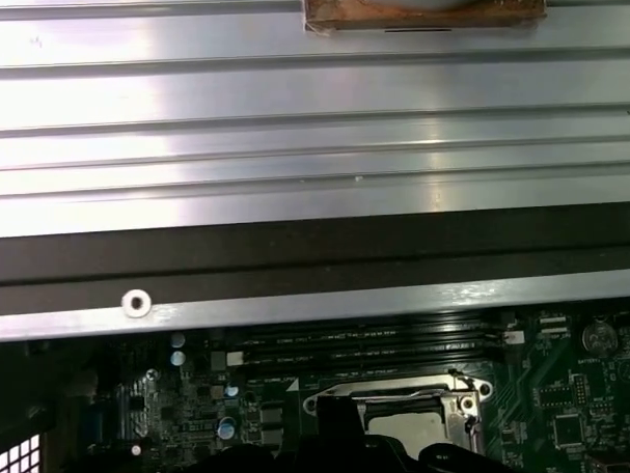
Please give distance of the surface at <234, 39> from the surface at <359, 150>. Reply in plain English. The distance from the surface at <234, 39> to the surface at <359, 150> is 0.107 metres.
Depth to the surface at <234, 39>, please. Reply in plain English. The depth of the surface at <234, 39> is 0.263 metres.
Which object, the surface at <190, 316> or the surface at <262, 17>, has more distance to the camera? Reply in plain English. Between the surface at <262, 17> and the surface at <190, 316>, the one that lies farther from the camera is the surface at <262, 17>.
